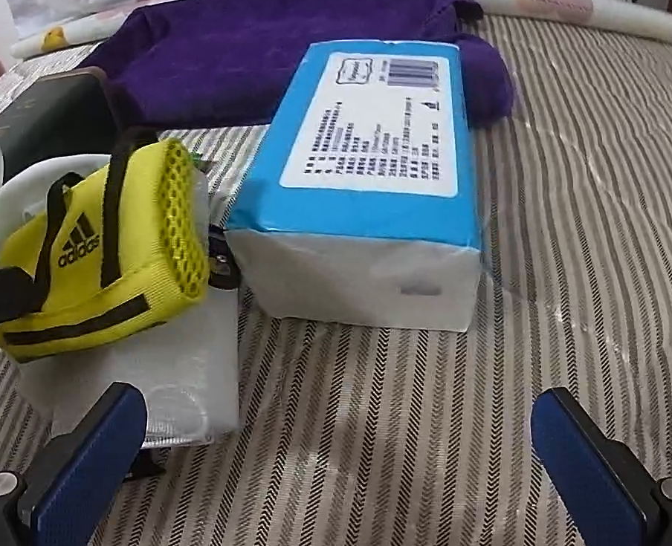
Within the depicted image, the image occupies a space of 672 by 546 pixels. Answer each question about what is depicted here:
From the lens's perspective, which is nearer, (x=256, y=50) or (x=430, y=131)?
(x=430, y=131)

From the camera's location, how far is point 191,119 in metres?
0.30

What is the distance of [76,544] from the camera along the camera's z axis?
65 mm

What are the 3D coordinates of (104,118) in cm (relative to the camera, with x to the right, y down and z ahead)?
(-16.6, -10.9, 28.4)

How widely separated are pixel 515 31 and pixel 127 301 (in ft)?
1.37

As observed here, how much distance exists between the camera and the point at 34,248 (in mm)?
161

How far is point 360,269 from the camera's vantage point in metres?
0.16

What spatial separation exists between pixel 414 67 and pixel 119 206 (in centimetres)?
15.8

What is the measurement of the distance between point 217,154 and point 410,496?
0.23 meters

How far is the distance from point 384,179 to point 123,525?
0.17m

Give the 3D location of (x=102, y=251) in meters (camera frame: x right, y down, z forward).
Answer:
(-0.077, -0.007, 0.137)

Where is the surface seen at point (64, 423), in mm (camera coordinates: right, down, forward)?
(-99, 56, 141)

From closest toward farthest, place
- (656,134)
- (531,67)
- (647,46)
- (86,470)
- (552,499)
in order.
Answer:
(86,470), (552,499), (656,134), (531,67), (647,46)

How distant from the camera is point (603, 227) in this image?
214mm

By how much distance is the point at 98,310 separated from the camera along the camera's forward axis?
0.13 metres

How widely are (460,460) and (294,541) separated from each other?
0.07 meters

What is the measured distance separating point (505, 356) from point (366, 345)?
0.06 metres

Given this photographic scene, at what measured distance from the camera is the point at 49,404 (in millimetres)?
149

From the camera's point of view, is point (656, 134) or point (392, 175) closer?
point (392, 175)

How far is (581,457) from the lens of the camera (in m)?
0.08

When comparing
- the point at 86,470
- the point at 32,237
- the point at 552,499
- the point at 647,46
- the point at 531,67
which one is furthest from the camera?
the point at 647,46

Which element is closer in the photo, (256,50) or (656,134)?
(656,134)

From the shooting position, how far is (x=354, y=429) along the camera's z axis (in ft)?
0.55
